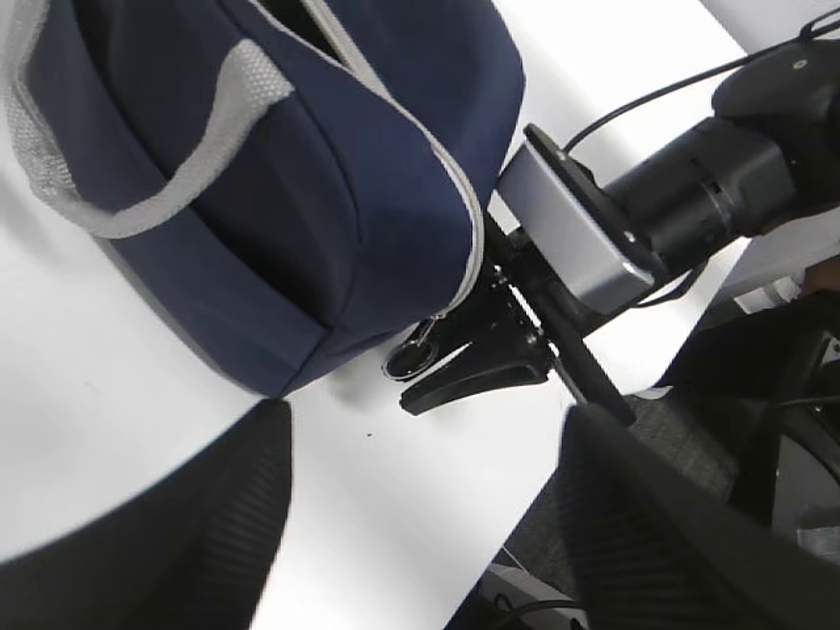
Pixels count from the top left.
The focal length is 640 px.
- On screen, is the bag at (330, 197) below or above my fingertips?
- The bag at (330, 197) appears above the fingertips in the image.
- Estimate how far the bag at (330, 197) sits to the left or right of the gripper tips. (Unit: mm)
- 30 millimeters to the left or so.
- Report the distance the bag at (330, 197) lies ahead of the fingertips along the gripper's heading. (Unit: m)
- I'd say 0.089 meters.
